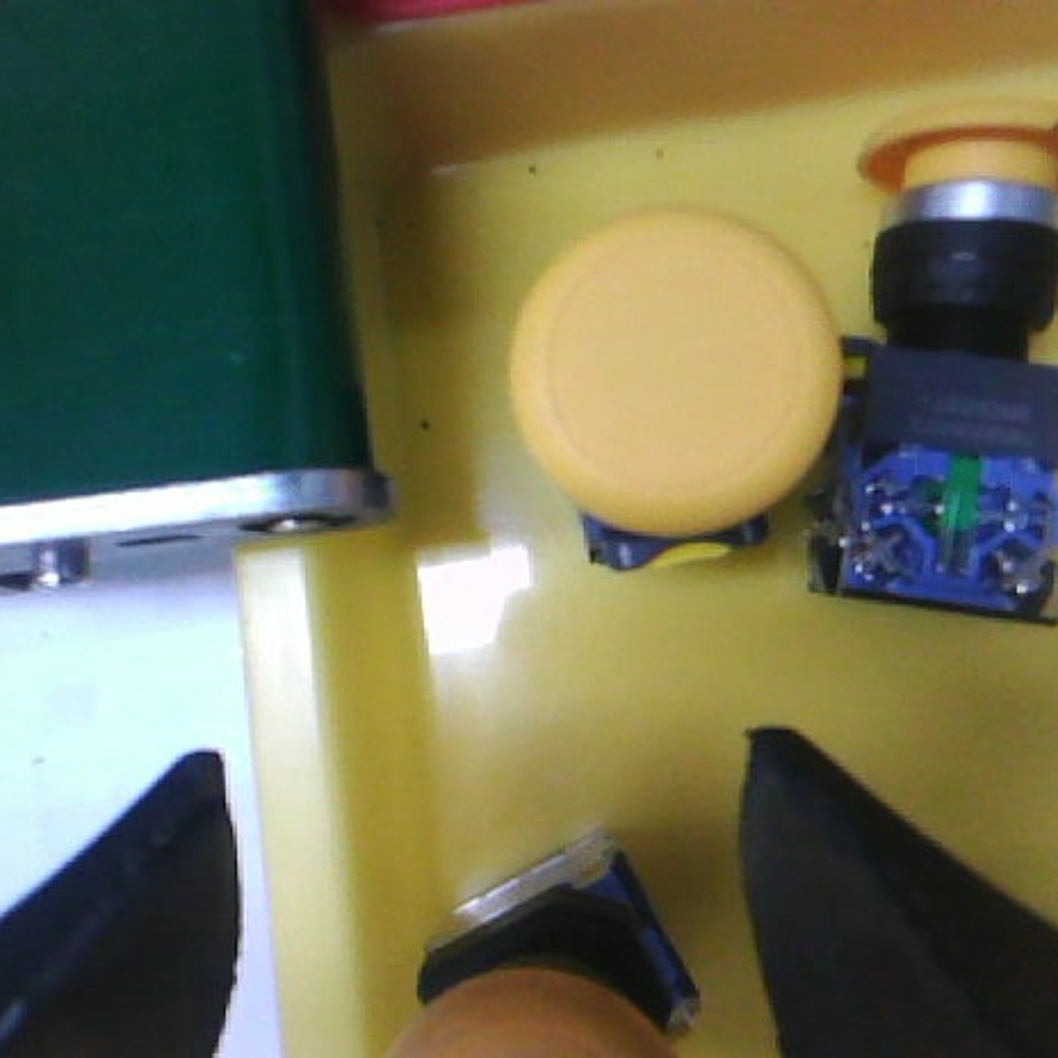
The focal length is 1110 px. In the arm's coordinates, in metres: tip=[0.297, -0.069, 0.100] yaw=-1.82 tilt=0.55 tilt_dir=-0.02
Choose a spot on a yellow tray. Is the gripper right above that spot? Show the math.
Yellow tray: at (473, 696)
Going straight down, the gripper lands at: (561, 781)
Offset right in the image ≈ -0.015 m
Offset up in the image ≈ 0.016 m
Image right, in the arm's axes = (cos(yaw), sin(yaw)) = (cos(-1.82), sin(-1.82)) = (-0.247, -0.969)
Image up, in the arm's axes = (-sin(yaw), cos(yaw)) = (0.969, -0.247)
Move = offset right * image right + offset up * image up = -0.015 * (-0.247, -0.969) + 0.016 * (0.969, -0.247) = (0.019, 0.011) m
Target = tip + move = (0.297, -0.069) + (0.019, 0.011) = (0.316, -0.058) m
Distance to move = sqrt(0.019^2 + 0.011^2) = 0.022 m
Lined up (within 0.02 m)? 0.022 >= 0.02, so no
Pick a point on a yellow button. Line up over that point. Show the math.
Yellow button: at (676, 354)
Going straight down, the gripper lands at: (561, 781)
Offset right in the image ≈ 0.021 m
Offset up in the image ≈ 0.051 m
Image right, in the arm's axes = (cos(yaw), sin(yaw)) = (cos(-1.82), sin(-1.82)) = (-0.247, -0.969)
Image up, in the arm's axes = (-sin(yaw), cos(yaw)) = (0.969, -0.247)
Move = offset right * image right + offset up * image up = 0.021 * (-0.247, -0.969) + 0.051 * (0.969, -0.247) = (0.044, -0.033) m
Target = tip + move = (0.297, -0.069) + (0.044, -0.033) = (0.341, -0.102) m
Distance to move = sqrt(0.044^2 + (-0.033)^2) = 0.055 m
Lined up before moving (within 0.02 m)? 0.055 >= 0.02, so no
